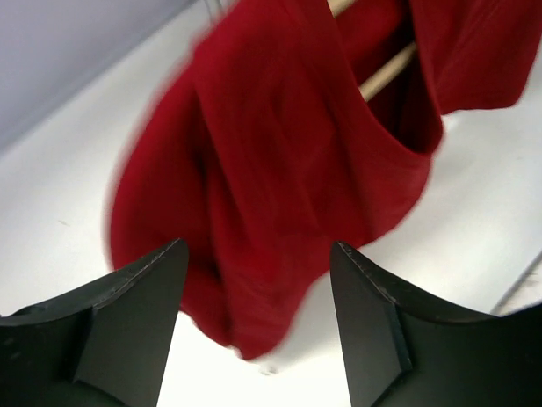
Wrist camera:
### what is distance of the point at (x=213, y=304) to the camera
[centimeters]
24.4 cm

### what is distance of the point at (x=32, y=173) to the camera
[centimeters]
54.9 cm

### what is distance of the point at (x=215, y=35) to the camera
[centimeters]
16.2 cm

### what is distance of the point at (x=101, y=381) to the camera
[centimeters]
7.3 cm

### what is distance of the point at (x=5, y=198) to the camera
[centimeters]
53.9 cm

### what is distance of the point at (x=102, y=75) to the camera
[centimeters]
60.4 cm

